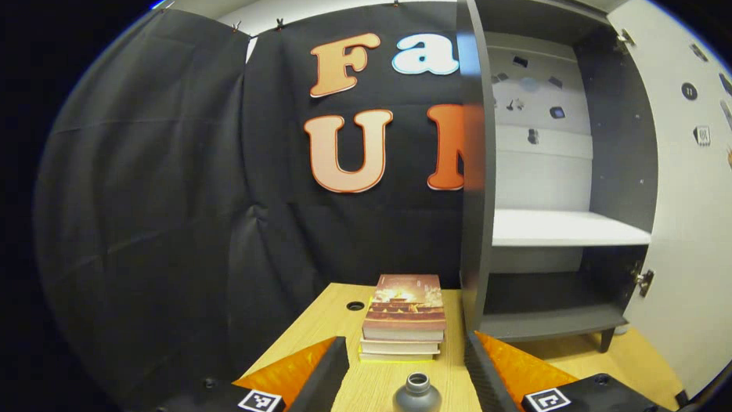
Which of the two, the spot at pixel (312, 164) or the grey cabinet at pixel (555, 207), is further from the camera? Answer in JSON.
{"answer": "spot at pixel (312, 164)"}
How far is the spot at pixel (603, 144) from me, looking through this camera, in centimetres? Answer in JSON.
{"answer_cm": 42}
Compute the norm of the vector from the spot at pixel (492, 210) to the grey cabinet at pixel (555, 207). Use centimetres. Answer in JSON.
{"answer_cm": 40}
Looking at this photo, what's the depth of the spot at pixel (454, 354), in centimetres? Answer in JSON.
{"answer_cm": 45}
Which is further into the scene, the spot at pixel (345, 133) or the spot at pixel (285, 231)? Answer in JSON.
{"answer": "spot at pixel (285, 231)"}
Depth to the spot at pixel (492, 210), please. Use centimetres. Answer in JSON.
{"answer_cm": 33}
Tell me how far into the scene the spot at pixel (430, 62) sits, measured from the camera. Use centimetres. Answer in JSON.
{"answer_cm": 77}
